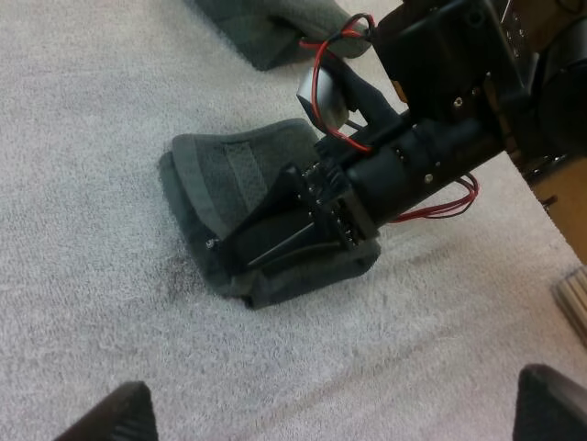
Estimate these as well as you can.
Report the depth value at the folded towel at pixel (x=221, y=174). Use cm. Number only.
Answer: 44.2
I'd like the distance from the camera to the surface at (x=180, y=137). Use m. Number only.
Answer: 0.447
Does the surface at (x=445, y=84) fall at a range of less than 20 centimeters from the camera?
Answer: Nope
